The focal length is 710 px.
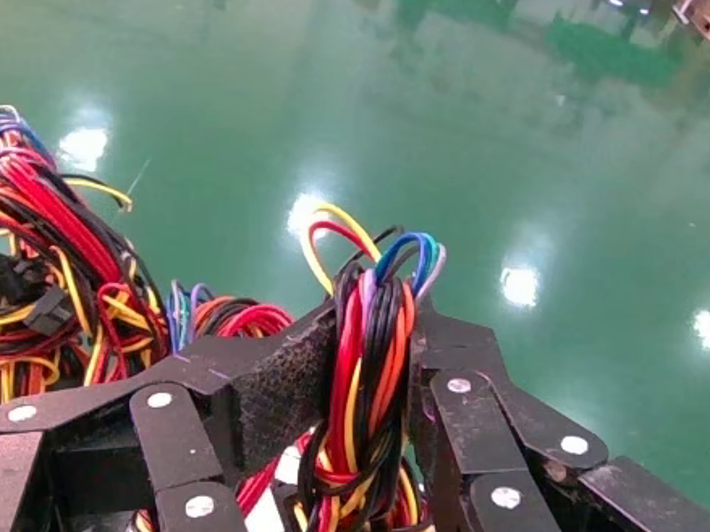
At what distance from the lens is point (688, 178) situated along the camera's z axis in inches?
122.10

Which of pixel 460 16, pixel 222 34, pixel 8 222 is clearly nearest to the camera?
pixel 8 222

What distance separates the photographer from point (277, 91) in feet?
8.622

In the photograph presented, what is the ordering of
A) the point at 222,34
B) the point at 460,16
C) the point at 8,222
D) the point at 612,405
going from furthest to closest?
the point at 460,16 > the point at 222,34 > the point at 612,405 > the point at 8,222

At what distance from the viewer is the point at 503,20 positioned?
152.23 inches

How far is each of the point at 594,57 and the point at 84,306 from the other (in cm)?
401.6

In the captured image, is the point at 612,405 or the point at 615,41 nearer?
the point at 612,405

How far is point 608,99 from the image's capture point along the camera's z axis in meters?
3.488

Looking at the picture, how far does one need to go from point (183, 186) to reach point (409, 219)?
28.31 inches

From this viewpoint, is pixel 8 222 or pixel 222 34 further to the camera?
pixel 222 34

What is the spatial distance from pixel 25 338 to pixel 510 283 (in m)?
2.045

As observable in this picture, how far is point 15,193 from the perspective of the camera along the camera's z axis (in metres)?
0.239

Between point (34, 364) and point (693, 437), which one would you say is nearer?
point (34, 364)

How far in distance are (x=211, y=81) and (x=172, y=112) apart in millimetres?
273

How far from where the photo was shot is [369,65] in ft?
9.902

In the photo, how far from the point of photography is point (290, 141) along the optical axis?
240.9cm

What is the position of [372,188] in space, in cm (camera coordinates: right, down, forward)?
(5.7, -25.6, 234.9)

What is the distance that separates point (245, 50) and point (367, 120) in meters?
0.577

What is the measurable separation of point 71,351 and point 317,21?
10.227 feet

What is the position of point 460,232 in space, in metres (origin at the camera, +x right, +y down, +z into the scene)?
(0.342, -0.110, 2.329)

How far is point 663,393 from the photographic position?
203.5 centimetres

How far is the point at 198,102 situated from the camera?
95.18 inches

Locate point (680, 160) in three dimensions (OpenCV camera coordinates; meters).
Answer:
(1.466, -0.474, 3.225)
